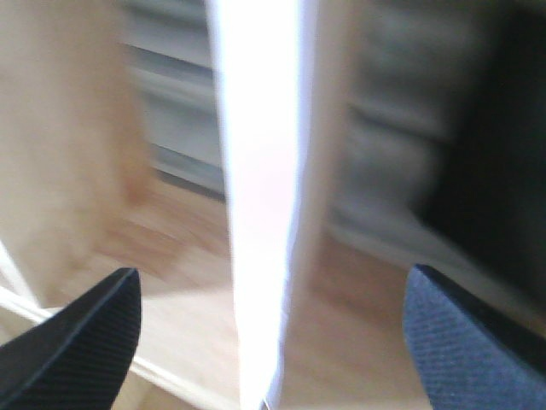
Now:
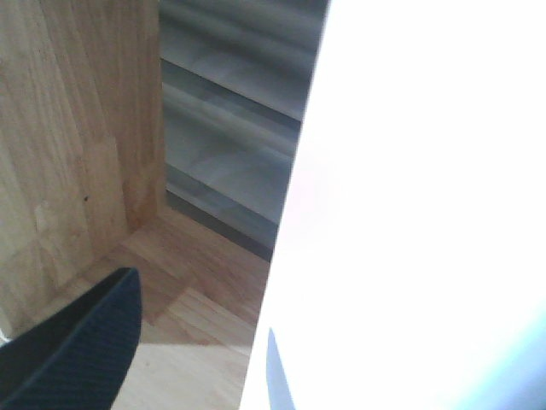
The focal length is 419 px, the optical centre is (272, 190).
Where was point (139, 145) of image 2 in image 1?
[124, 128]
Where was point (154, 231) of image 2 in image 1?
[151, 204]
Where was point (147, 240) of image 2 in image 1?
[145, 212]
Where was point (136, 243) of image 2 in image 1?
[137, 216]
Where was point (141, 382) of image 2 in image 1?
[161, 325]
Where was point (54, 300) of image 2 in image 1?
[74, 273]
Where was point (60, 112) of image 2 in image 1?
[53, 105]
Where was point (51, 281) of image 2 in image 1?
[69, 256]
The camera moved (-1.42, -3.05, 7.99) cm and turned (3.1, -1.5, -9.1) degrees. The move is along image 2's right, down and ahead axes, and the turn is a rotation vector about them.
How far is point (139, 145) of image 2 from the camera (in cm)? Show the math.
In image 1: (124, 128)
Lens distortion: small
With the camera's turn undone = (124, 128) rotated by (-3.1, 1.5, 9.1) degrees = (147, 130)
Disparity in y = 130 - 145 = -15 px
Pixels from centre = 130 - 190 = -60 px
Depth = (focal length · move down - pixels from centre · move ahead) / disparity = (419 · (-3.05) - (-60) · 7.99) / (-15) = (-1277.95 - (-479.4)) / (-15) = -798.55 / (-15) = 53.2 cm
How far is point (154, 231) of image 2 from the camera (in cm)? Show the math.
In image 1: (151, 204)
Lens distortion: small
With the camera's turn undone = (151, 204) rotated by (-3.1, 1.5, 9.1) degrees = (160, 208)
Disparity in y = 208 - 231 = -23 px
Pixels from centre = 208 - 190 = 18 px
Depth = (focal length · move down - pixels from centre · move ahead) / disparity = (419 · (-3.05) - 18 · 7.99) / (-23) = (-1277.95 - 143.82) / (-23) = -1421.77 / (-23) = 61.8 cm
